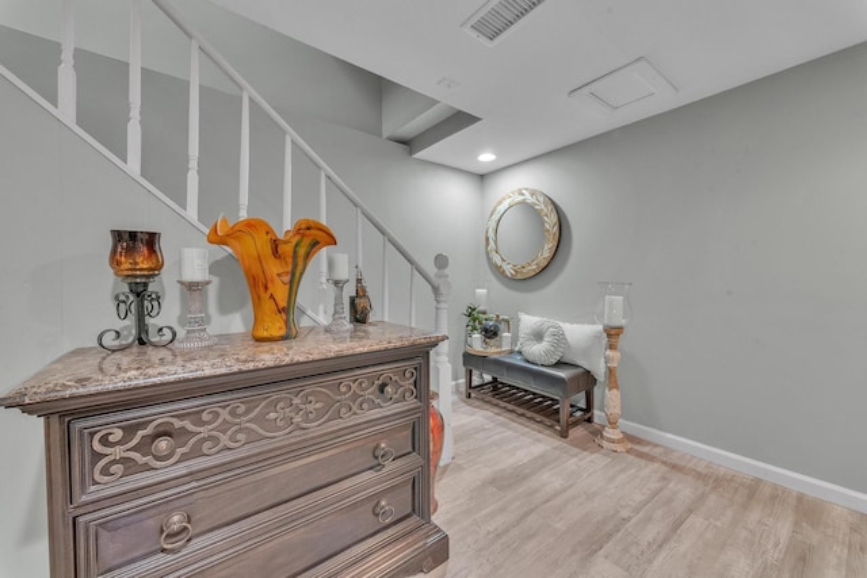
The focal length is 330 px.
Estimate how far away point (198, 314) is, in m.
1.043
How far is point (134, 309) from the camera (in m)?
1.022
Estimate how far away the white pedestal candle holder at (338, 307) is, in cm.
135.6
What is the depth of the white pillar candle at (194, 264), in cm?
101.9
